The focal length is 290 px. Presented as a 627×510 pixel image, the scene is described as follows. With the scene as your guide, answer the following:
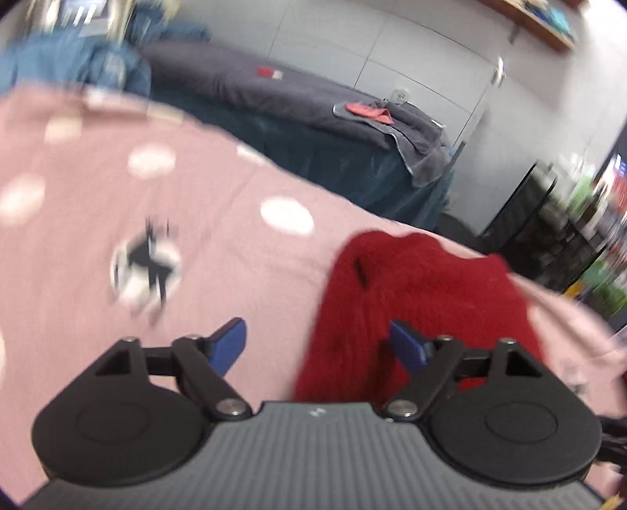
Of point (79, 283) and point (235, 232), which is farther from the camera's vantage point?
point (235, 232)

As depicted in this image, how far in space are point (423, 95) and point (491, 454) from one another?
4.993 ft

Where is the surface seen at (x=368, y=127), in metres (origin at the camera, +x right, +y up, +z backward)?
(0.132, 0.336, -0.706)

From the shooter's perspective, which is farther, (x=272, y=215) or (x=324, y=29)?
(x=324, y=29)

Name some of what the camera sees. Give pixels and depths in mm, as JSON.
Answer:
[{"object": "dark grey cover", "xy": [274, 90], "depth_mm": 797}, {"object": "pink spread", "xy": [78, 235], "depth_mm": 189}]

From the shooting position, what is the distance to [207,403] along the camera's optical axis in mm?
62

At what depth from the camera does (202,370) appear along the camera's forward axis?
76mm

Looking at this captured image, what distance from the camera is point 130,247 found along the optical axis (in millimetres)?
208

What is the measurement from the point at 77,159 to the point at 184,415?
1.141ft

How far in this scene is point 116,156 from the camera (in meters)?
0.278

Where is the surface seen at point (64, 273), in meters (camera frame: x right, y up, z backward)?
(-0.192, -0.013, -0.162)

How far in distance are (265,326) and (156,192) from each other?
18.1 cm

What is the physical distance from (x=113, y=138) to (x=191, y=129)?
0.127 meters

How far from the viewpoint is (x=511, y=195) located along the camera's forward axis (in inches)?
49.22

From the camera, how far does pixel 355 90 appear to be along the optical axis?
1.248 m

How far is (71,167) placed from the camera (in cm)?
23.3

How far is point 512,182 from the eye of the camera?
1205 mm

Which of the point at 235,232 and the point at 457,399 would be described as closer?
the point at 457,399
